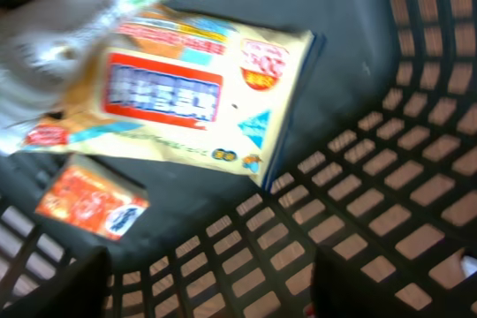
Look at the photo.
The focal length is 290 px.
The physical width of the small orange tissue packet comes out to 7.2cm.
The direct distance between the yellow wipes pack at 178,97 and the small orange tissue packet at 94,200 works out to 10.5cm.
